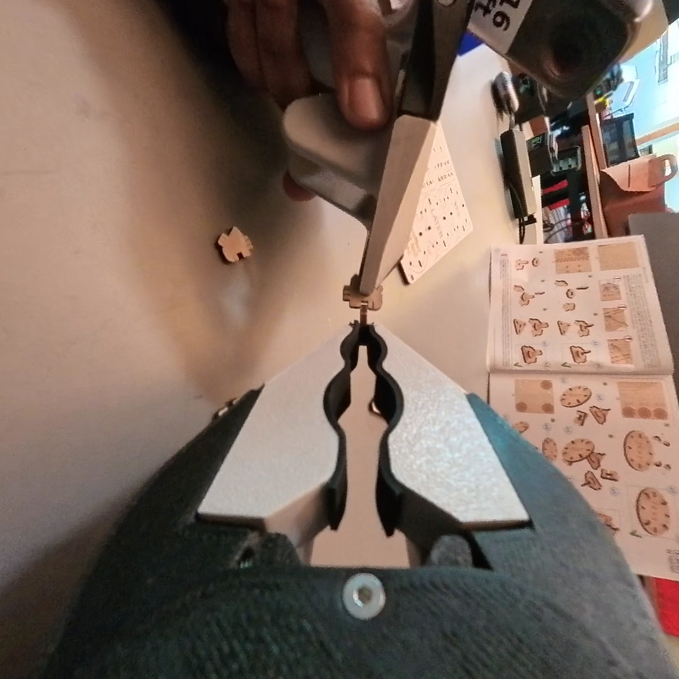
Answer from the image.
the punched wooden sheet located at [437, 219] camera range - 331 millimeters
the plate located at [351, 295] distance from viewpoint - 143 millimeters
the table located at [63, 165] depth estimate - 125 millimeters
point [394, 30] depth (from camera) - 144 millimeters
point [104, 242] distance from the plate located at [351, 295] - 89 millimeters
